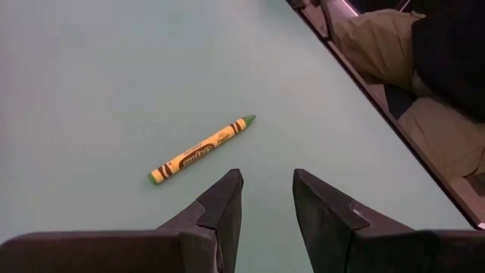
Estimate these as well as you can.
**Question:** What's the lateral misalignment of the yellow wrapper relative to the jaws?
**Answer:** 4.2 cm left

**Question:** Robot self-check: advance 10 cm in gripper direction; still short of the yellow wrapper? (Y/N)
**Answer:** N

